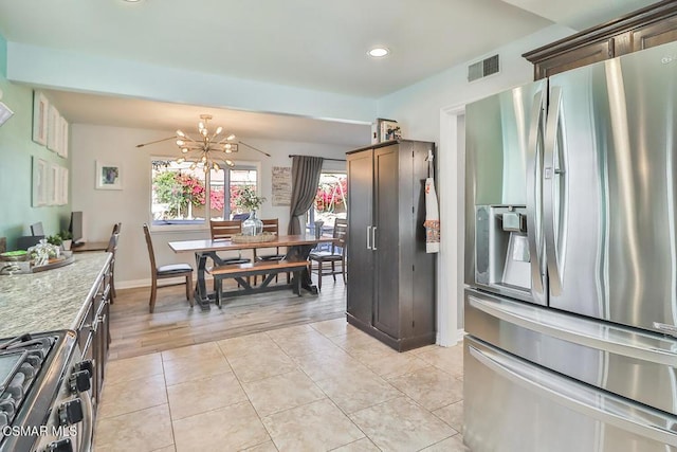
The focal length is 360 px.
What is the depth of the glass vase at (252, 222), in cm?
507.0
